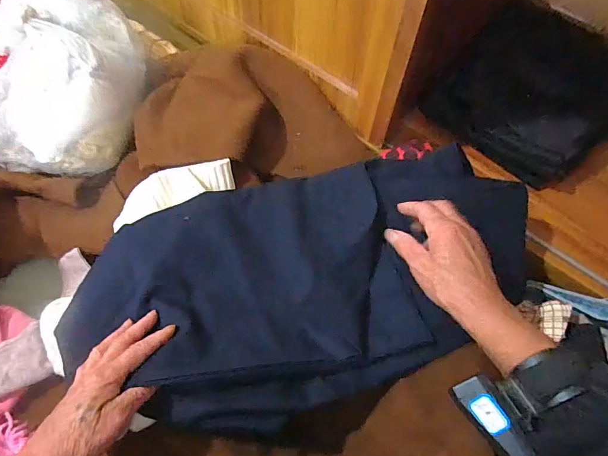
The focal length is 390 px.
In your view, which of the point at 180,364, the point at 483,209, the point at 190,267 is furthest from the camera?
the point at 483,209

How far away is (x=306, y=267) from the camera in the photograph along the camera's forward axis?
0.44 metres

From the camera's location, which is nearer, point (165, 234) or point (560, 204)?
point (165, 234)

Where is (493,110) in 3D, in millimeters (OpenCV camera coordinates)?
(267, -163, 601)

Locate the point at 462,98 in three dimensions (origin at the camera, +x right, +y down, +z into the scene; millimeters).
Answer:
(228, -185, 615)

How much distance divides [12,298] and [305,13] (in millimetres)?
602

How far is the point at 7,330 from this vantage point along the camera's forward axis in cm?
51.4

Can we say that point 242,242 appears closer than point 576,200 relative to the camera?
Yes

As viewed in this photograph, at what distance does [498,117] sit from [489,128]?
1.7 centimetres

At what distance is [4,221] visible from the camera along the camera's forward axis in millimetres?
574

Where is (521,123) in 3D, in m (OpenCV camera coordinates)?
(0.305, -0.144, 0.597)

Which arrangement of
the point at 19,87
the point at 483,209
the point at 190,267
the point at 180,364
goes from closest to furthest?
1. the point at 180,364
2. the point at 190,267
3. the point at 483,209
4. the point at 19,87

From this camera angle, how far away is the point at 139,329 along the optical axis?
1.227 ft

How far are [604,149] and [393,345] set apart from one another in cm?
44.9

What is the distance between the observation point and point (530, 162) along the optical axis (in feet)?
1.91

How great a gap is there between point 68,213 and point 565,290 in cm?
69.4

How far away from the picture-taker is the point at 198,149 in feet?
1.82

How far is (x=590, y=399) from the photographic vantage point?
0.27 meters

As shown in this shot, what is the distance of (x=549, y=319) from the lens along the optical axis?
463mm

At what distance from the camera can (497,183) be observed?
480mm

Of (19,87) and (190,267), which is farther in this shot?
(19,87)

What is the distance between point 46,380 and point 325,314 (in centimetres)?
40.8

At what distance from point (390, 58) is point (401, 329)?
1.068ft
